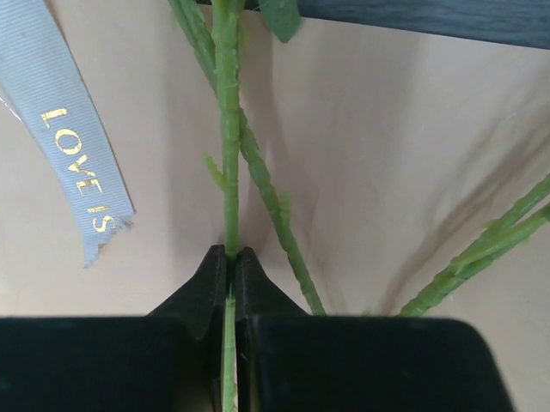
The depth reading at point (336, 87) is 4.4 inches.
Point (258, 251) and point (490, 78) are 3.5 inches apart.
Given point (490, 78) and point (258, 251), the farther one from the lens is point (258, 251).
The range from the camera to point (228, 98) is 4.2 inches.
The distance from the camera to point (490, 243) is 4.9 inches.
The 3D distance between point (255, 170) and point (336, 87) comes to 1.4 inches.
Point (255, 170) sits 4.8 inches from the camera.
